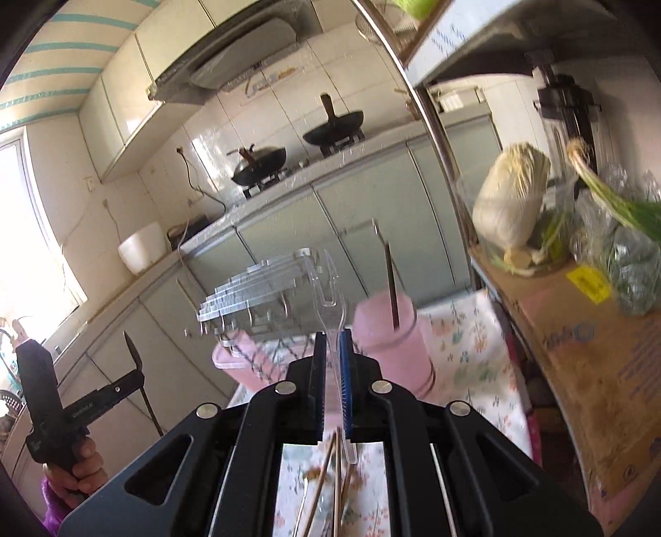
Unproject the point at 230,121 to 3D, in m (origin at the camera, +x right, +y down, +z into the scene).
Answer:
(-0.637, -0.953, 1.317)

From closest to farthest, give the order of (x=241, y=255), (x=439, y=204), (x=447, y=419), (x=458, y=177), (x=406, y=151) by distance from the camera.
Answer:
(x=447, y=419)
(x=458, y=177)
(x=406, y=151)
(x=439, y=204)
(x=241, y=255)

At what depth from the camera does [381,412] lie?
7.1 centimetres

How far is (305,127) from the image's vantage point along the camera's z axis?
1313mm

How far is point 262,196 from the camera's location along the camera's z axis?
0.96 m

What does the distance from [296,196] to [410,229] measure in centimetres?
46.4

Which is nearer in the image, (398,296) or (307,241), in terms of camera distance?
(398,296)

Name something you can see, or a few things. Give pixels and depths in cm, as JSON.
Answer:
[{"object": "pink cup", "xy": [393, 343], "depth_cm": 20.4}]

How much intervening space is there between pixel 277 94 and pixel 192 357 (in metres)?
1.50

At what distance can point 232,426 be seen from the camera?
6.4 centimetres

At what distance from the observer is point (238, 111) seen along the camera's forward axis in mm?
1282

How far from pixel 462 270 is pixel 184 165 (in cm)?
184.4

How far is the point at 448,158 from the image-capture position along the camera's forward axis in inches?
16.38

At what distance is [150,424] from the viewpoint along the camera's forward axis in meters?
0.65

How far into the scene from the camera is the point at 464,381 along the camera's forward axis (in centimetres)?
27.8

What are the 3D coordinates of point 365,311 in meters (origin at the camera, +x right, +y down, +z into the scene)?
(0.032, 0.037, 0.240)

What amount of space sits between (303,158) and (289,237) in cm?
64.5

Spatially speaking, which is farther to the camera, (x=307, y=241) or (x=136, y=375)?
(x=307, y=241)
